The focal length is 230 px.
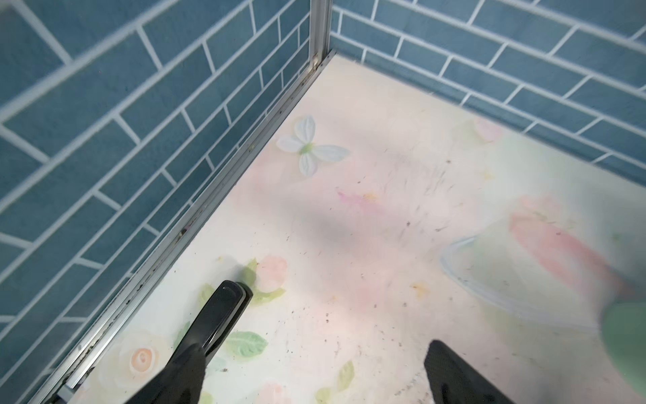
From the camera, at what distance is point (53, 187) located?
206mm

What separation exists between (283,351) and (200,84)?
0.334 m

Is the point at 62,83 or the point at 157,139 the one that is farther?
the point at 157,139

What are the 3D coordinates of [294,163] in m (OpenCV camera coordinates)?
(-0.033, -0.076, 0.346)

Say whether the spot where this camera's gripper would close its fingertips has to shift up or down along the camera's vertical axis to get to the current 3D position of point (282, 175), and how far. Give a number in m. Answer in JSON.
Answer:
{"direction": "up", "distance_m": 0.107}

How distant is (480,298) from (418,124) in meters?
0.269

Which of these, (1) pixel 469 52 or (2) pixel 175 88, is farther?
(1) pixel 469 52

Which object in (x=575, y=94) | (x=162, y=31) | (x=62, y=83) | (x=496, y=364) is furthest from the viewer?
(x=575, y=94)

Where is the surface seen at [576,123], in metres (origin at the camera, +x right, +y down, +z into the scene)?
(0.420, -0.141, 0.365)

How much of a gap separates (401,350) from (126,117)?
0.387 metres

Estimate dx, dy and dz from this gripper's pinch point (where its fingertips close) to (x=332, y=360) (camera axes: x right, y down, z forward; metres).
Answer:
(0.019, 0.099, 0.157)

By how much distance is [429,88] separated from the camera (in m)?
0.415

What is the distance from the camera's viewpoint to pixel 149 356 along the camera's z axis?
0.245 metres

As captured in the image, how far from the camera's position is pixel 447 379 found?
76 millimetres

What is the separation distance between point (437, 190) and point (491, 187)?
0.290 ft

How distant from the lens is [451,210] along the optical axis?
12.99 inches

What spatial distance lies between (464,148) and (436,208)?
127 mm

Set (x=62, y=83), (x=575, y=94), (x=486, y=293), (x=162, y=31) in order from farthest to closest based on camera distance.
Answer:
(x=575, y=94) > (x=486, y=293) > (x=162, y=31) > (x=62, y=83)

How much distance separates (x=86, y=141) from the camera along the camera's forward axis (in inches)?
8.52

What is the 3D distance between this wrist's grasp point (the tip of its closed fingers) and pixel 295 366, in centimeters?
18.5

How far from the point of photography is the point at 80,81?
19.5 cm

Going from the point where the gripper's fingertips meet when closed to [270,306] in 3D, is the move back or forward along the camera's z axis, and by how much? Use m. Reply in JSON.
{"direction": "forward", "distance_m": 0.173}

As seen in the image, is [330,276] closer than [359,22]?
Yes

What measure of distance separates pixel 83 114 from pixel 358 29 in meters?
0.399

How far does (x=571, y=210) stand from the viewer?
1.126 ft

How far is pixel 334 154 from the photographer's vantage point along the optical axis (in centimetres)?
35.7

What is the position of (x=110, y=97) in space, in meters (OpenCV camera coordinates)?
(-0.200, -0.109, 0.220)
